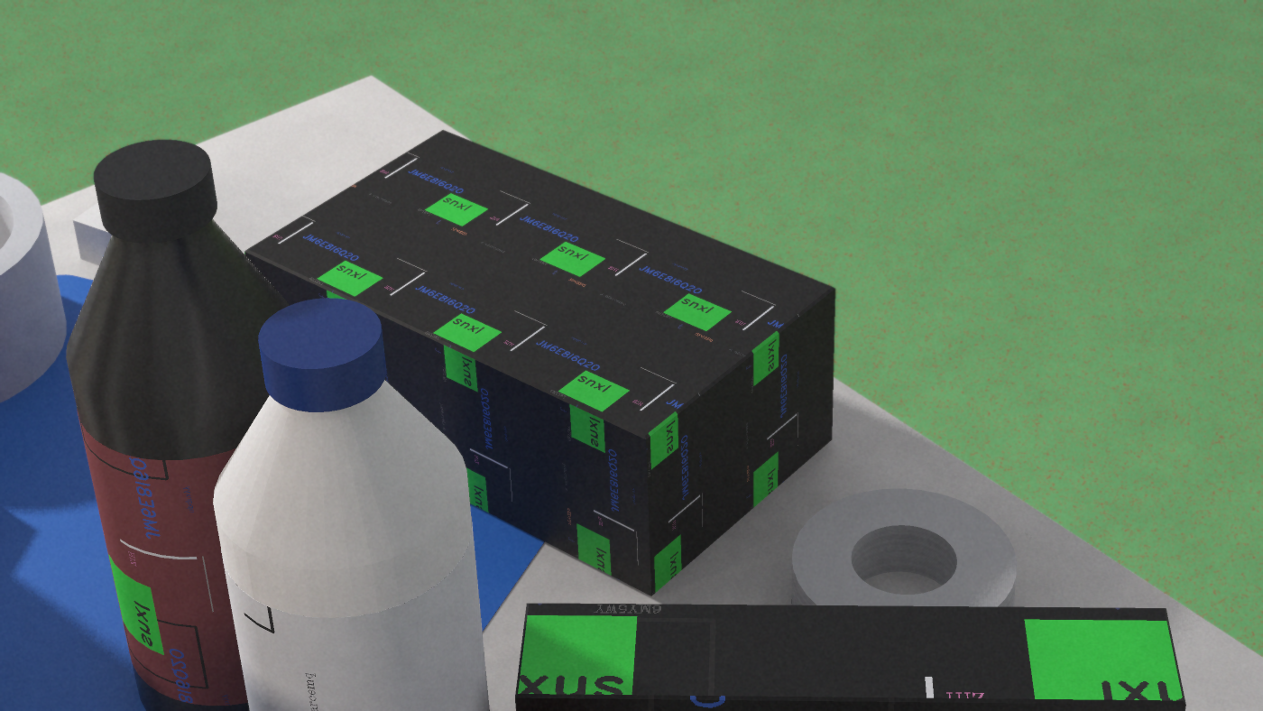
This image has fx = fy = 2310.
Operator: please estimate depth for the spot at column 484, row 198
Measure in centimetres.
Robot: 79.1 centimetres.
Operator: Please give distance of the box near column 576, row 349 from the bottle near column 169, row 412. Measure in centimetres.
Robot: 15.6 centimetres.
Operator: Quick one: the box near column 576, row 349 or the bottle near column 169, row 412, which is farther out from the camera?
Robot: The box.
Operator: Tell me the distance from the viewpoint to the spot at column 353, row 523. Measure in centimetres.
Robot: 56.6 centimetres.
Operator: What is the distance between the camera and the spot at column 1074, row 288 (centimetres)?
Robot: 242.5 centimetres.
